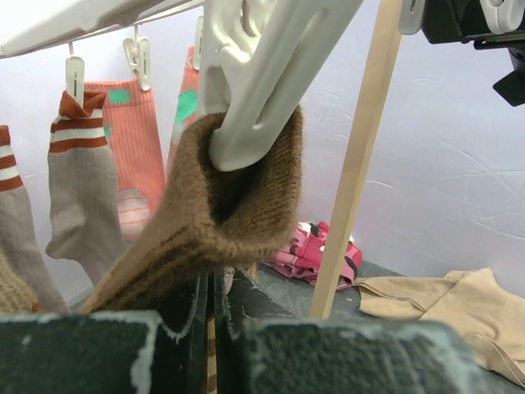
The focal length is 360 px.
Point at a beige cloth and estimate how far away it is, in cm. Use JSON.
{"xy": [506, 327], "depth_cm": 55.5}
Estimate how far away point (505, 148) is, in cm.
61.5
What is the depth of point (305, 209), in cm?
89.2
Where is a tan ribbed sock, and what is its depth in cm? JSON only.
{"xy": [87, 238], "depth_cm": 37.7}
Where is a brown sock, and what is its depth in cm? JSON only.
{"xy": [205, 242], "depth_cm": 5.8}
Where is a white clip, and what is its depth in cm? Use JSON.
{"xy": [508, 21], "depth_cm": 19.8}
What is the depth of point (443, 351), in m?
0.031
